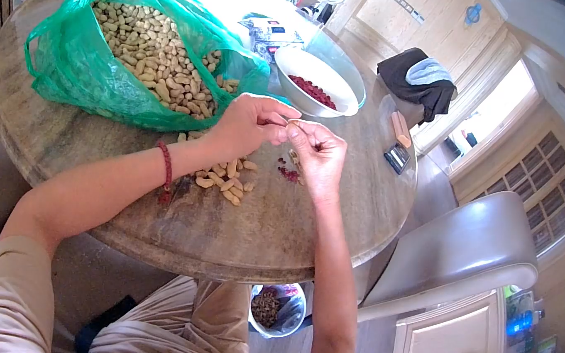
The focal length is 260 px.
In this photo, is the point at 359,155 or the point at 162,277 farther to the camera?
the point at 359,155

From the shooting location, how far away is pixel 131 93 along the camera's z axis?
26.2cm

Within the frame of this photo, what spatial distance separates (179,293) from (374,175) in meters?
0.510

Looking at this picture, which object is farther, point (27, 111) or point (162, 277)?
point (162, 277)

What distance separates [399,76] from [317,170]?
1.278 m

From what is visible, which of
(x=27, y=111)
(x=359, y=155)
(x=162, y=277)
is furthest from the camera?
(x=359, y=155)

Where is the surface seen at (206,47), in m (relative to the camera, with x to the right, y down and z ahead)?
(-0.112, -0.201, 0.348)

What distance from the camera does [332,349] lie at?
30.6cm

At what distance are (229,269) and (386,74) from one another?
1.441 meters

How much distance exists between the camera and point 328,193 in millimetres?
335

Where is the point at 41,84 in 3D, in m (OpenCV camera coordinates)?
(-0.313, -0.122, 0.206)

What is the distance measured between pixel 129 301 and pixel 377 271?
78.7cm

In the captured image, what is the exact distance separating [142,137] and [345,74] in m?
0.687

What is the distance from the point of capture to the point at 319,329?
33.7 centimetres

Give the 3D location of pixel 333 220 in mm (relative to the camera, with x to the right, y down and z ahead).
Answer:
(70, 59, 340)

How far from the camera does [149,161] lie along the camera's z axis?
0.779ft

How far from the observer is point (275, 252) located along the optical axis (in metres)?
0.342

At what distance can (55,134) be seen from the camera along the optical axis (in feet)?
0.785

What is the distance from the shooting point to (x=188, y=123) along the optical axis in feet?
1.093

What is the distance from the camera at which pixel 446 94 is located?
1060mm

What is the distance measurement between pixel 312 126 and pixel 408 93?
3.771ft

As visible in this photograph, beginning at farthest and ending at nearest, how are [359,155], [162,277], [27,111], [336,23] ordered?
1. [336,23]
2. [359,155]
3. [162,277]
4. [27,111]
